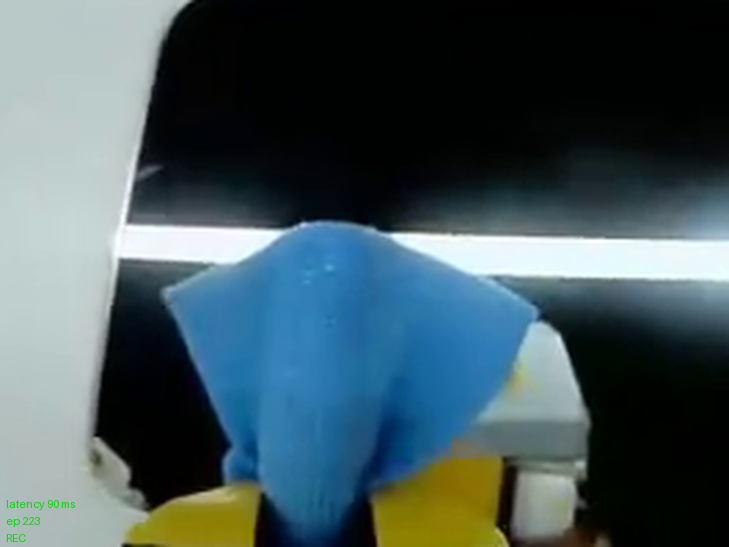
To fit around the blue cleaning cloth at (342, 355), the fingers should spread 54 millimetres.
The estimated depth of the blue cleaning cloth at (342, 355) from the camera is 100 millimetres.
